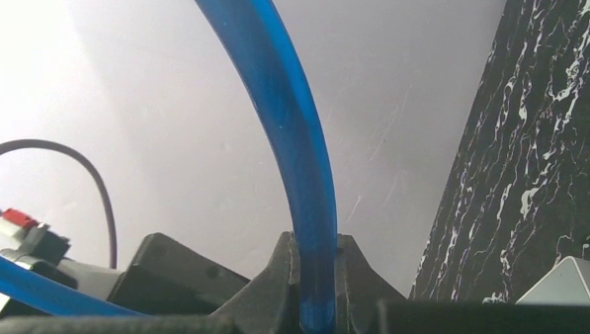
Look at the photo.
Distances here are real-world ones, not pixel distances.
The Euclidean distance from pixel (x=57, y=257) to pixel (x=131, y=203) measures 62 cm.
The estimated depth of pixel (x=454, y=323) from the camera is 3 cm.
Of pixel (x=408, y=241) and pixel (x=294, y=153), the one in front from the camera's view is pixel (x=294, y=153).
